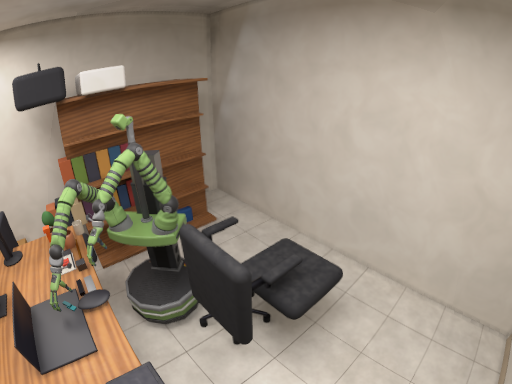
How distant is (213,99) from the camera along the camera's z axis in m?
3.490

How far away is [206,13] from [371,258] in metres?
3.561

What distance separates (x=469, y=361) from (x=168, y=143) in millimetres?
3486

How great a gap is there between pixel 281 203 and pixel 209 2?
8.216ft

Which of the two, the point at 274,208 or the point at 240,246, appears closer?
the point at 240,246

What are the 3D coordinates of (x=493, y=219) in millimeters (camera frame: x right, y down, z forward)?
(1749, 203, 1390)

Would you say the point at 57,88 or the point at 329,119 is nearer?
the point at 57,88

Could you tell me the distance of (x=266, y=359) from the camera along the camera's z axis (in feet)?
5.237

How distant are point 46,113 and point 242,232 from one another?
260.2 cm

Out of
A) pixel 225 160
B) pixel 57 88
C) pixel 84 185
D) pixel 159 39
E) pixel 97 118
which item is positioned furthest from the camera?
pixel 225 160

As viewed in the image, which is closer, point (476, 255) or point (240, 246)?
point (476, 255)

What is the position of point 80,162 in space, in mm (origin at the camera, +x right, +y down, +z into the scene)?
(-1629, -274, 2077)

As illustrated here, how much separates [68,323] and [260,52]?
2.877 meters

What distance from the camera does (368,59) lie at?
5.902ft

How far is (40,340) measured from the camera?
82.0 centimetres

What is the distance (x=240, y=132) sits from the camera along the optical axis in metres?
3.278

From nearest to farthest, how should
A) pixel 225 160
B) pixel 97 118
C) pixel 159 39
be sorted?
pixel 97 118
pixel 159 39
pixel 225 160

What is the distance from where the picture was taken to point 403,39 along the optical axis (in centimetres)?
152.4

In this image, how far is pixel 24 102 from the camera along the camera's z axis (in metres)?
1.365

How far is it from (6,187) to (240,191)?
118.81 inches

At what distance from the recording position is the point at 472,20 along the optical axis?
3.543ft

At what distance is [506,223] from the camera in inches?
51.54

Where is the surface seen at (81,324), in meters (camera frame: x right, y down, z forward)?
(-0.835, 0.634, 0.964)
